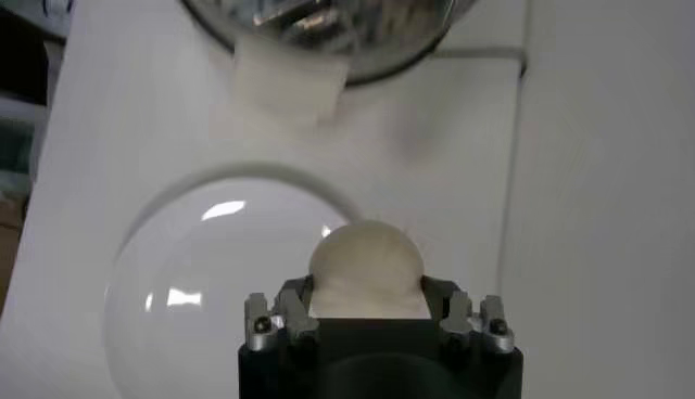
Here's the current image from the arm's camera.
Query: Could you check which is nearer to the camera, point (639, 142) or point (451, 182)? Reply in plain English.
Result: From the camera's viewpoint, the closer of point (639, 142) and point (451, 182) is point (639, 142).
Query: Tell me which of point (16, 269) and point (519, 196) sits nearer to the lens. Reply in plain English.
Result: The nearer to the camera, of point (16, 269) and point (519, 196), is point (16, 269).
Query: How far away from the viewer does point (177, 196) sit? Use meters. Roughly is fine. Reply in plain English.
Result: Seen from the camera, point (177, 196) lies at a depth of 0.43 metres.
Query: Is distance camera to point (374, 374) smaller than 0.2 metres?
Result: yes
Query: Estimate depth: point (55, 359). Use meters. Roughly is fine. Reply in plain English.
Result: Measured from the camera, point (55, 359) is 0.39 metres away.
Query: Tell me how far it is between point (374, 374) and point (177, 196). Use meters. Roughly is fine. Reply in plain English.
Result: The distance of point (374, 374) from point (177, 196) is about 0.38 metres.
